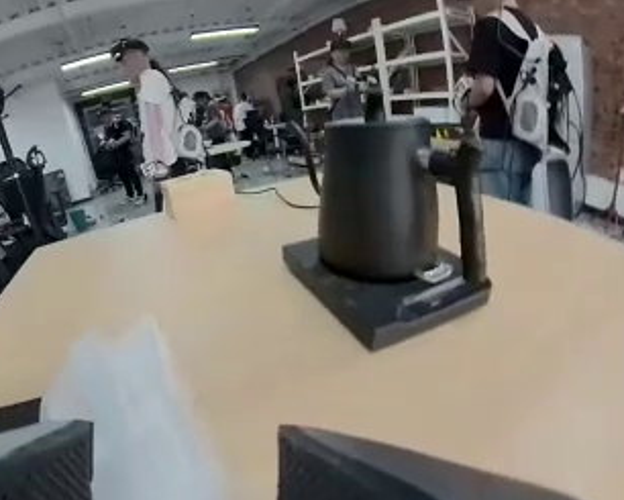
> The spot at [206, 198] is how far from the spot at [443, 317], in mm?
593 mm
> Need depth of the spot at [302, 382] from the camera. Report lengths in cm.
23.6 cm
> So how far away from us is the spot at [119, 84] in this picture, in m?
4.479 m
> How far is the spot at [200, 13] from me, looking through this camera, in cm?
392.2 cm
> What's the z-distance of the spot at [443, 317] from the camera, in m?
0.288 m
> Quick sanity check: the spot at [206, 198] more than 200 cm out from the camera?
No
